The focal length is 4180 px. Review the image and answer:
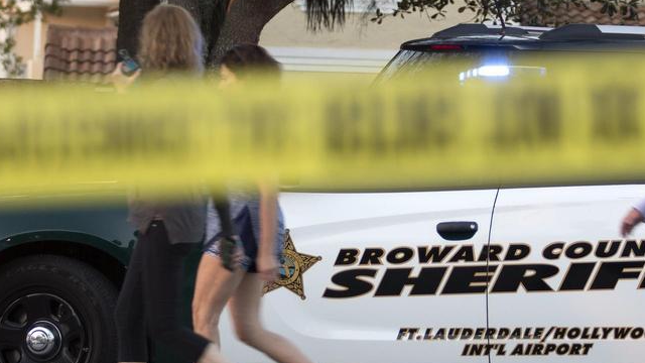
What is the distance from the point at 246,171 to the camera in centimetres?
1676

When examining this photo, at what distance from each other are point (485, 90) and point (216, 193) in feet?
10.3

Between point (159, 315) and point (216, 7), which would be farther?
point (216, 7)

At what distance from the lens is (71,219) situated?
17.9m

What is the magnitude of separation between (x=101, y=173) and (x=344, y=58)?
37918 millimetres

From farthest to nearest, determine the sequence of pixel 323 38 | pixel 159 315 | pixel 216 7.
pixel 323 38 → pixel 216 7 → pixel 159 315

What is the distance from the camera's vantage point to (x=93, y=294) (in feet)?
58.6

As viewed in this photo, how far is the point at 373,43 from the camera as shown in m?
58.1

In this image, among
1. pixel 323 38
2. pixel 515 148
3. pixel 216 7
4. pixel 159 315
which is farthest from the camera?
pixel 323 38

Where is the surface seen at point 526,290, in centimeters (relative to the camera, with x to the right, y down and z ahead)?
(87, 47, 1786)

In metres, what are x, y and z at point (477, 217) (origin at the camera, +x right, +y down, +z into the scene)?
(0.66, 0.15, 17.90)

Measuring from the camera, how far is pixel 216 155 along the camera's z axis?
61.0 feet

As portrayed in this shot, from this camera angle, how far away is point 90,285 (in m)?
17.9

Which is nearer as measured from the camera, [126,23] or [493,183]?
[493,183]

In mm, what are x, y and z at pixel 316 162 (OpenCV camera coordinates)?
(-25, -84, 18880)

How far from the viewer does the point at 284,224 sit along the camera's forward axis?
58.2 ft

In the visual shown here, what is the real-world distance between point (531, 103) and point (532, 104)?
17 millimetres

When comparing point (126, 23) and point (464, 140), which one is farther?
point (126, 23)

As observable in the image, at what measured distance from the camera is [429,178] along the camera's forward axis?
18245mm

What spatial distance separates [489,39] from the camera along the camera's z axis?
19011 millimetres

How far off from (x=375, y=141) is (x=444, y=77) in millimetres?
504

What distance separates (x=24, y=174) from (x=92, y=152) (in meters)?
0.56

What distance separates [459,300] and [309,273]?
65cm
